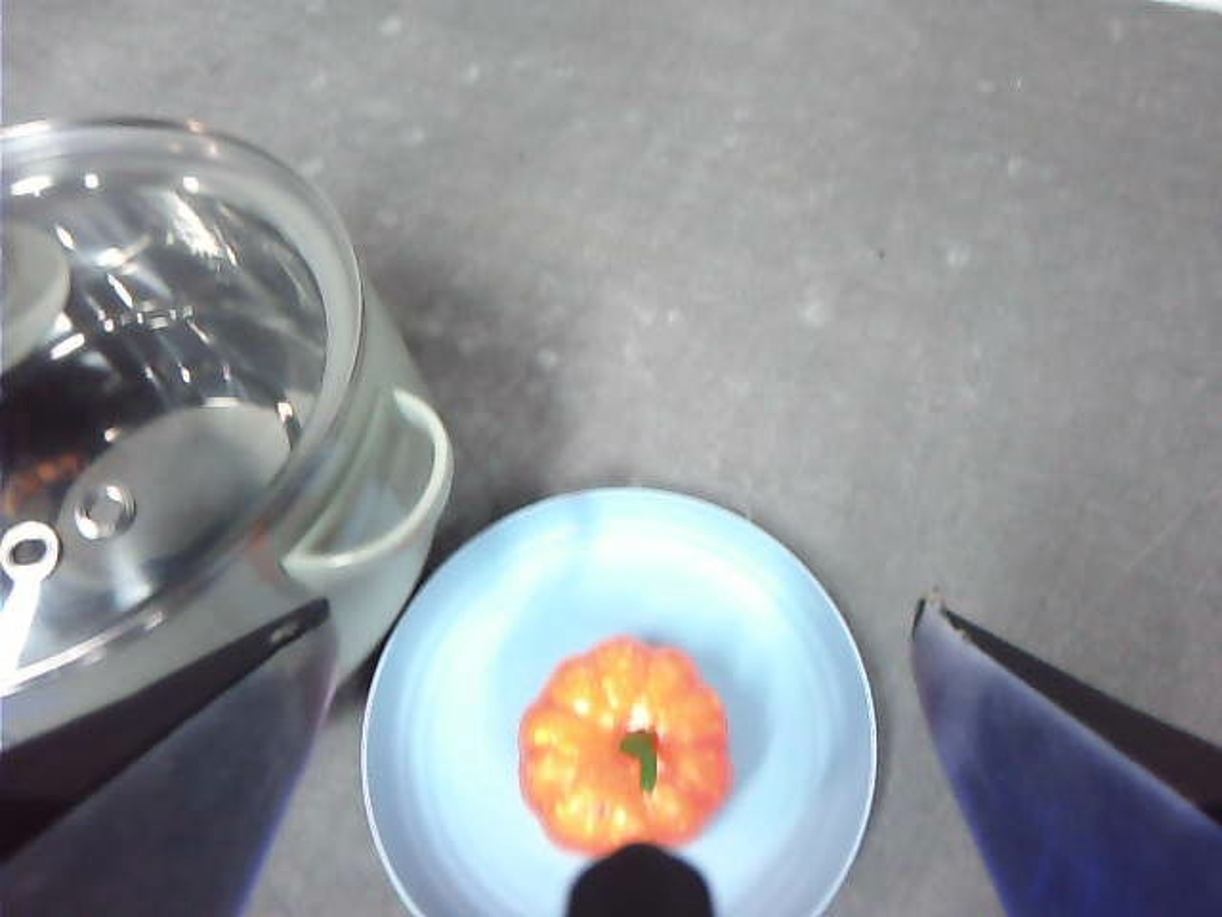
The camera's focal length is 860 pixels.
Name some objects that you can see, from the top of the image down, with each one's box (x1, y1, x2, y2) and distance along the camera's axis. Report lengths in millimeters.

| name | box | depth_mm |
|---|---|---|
| pot with glass lid | [0, 122, 453, 894] | 409 |
| light blue plate | [363, 489, 876, 917] | 335 |
| orange toy pumpkin | [519, 636, 731, 854] | 299 |

